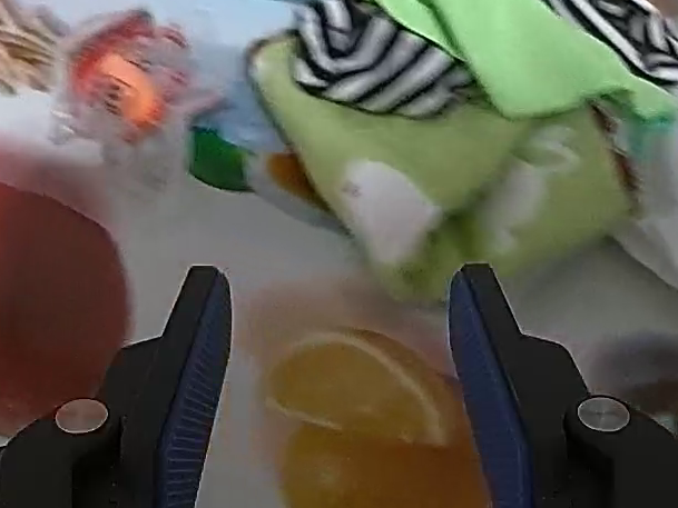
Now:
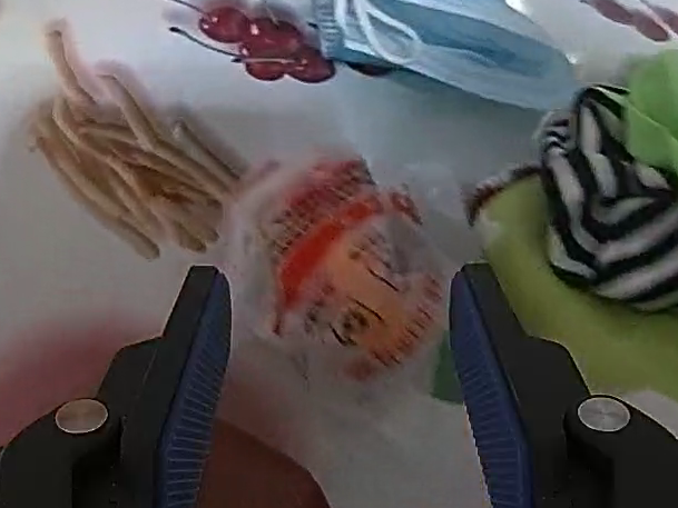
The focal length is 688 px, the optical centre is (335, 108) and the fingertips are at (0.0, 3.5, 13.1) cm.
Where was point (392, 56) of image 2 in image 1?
out of view
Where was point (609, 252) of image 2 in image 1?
[339, 67]
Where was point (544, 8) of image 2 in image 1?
out of view
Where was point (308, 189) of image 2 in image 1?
[108, 29]
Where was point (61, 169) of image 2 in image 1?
out of view
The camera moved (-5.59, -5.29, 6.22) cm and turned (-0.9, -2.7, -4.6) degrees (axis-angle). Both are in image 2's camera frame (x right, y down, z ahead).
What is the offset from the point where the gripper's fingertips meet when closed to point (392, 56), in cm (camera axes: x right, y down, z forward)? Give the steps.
Match in image 1: out of view, so can't triangulate
Estimated depth ≈ 20.9 cm
Right of the camera = (x − centre x) × depth ÷ focal length = (392 − 335) × 20.9 ÷ 688 = 1.7 cm
Down from the camera = (y − centre y) × depth ÷ focal length = (56 − 108) × 20.9 ÷ 688 = -1.6 cm
Offset = (right, down, depth) − fingertips = (1.7, -1.6, 20.9) − (0.0, 3.5, 13.1) = (1.7, -5.1, 7.8) cm
Between the fingers? no
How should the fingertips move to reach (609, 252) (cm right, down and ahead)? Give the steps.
Match in image 1: (339, 67)
Lens distortion: too large to triangulate
Estimated depth ≈ 16.1 cm
Right of the camera ≈ 6.9 cm
Down from the camera ≈ 3.7 cm
Offset = (right, down, depth) − fingertips = (6.9, 3.7, 16.1) − (0.0, 3.5, 13.1) = (6.9, 0.2, 3.0) cm
Between the fingers? no
